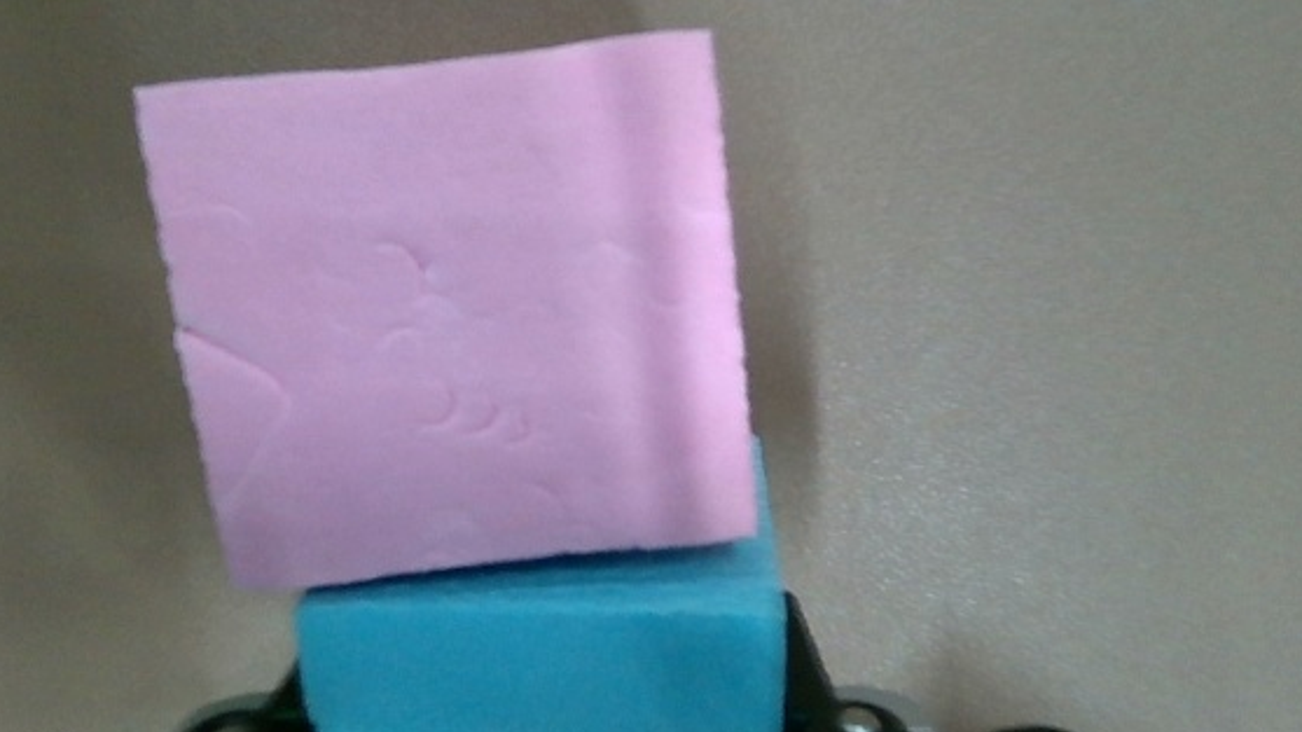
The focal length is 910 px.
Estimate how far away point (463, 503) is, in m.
0.104
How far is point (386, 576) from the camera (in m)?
0.109
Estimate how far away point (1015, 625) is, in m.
0.170
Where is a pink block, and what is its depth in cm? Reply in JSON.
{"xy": [452, 274], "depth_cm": 10.0}
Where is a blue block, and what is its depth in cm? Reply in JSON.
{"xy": [566, 707], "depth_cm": 10.9}
